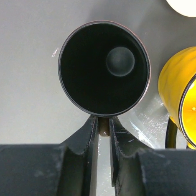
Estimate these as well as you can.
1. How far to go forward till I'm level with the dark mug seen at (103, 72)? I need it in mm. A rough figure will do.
approx. 54 mm
